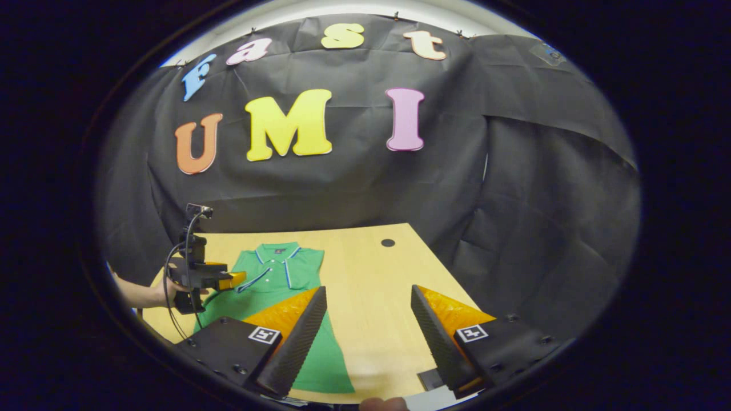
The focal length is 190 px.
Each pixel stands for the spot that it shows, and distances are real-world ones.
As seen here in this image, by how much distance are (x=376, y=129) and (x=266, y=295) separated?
73.2 cm

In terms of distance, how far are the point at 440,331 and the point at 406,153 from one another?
2.368ft

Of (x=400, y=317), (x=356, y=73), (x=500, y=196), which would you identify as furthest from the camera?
(x=500, y=196)

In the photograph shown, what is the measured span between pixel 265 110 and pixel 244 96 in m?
0.154

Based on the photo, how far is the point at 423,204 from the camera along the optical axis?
2.655 ft

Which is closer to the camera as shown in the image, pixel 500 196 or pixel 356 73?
pixel 356 73

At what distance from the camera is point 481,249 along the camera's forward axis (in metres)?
0.810

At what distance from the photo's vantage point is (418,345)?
0.911 ft

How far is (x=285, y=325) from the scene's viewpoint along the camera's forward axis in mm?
81

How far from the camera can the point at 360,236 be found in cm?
73.4

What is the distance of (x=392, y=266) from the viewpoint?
55.0cm

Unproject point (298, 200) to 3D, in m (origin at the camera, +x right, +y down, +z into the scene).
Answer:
(-0.272, -0.049, 0.700)

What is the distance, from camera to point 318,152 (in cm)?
64.3

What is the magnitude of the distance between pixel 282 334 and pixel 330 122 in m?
0.709

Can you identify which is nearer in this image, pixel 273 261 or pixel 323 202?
pixel 273 261

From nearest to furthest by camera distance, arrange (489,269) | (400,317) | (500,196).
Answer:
(400,317) → (500,196) → (489,269)

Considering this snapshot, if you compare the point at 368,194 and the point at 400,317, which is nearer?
the point at 400,317

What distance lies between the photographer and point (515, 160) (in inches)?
22.69

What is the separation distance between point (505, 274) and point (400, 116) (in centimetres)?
96.4

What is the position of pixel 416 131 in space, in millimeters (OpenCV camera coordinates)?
(205, -366, 664)

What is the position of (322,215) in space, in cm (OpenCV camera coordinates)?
(-18.3, 2.2, 74.9)

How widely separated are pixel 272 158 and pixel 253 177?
118 mm

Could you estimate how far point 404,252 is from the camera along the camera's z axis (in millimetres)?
621
